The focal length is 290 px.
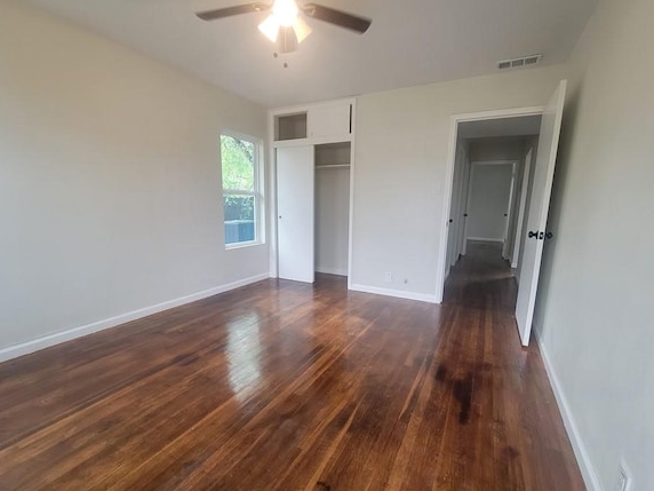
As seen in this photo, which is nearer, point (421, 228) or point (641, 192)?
point (641, 192)

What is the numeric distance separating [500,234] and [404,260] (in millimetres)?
6589

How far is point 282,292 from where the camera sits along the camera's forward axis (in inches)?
155

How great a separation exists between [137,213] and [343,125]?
101 inches

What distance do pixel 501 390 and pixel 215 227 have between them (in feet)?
11.0

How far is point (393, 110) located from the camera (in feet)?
11.6

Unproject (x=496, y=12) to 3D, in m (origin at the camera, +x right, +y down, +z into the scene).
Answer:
(1.17, -1.60, 2.04)

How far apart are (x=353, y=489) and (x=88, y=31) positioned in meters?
3.61

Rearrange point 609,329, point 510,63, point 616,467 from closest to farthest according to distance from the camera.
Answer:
point 616,467, point 609,329, point 510,63

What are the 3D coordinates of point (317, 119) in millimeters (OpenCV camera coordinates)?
(-121, -1680, 4010)

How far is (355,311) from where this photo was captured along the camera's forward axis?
3254 millimetres

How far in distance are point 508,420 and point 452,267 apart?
3.93 metres

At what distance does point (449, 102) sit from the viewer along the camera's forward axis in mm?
3249

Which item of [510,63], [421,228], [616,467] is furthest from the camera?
[421,228]

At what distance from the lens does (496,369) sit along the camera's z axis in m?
2.12

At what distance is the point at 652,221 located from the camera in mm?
1006

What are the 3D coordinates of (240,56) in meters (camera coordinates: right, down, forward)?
(-0.79, -1.74, 2.80)

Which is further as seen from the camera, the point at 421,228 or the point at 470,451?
the point at 421,228

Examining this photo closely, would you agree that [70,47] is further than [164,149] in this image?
No

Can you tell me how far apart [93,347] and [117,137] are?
179 centimetres

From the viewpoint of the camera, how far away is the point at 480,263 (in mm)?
5767

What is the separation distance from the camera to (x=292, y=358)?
2.24 m

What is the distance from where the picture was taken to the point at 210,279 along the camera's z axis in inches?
148
